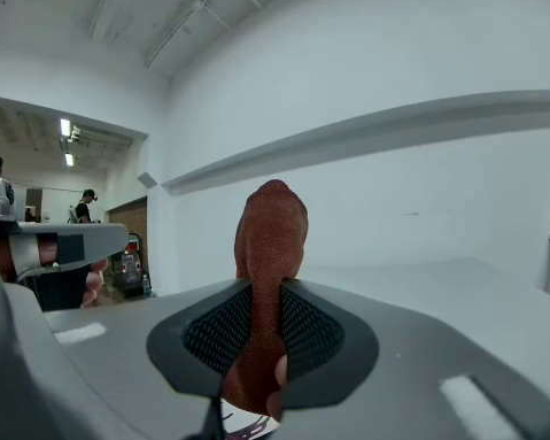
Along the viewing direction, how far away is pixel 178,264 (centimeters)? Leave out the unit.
176.8
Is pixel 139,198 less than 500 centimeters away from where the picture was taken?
Yes.
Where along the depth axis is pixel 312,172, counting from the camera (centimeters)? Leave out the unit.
95.3
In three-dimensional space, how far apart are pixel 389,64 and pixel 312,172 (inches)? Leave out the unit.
27.8
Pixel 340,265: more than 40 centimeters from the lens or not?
Yes.
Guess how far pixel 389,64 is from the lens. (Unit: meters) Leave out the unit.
0.544
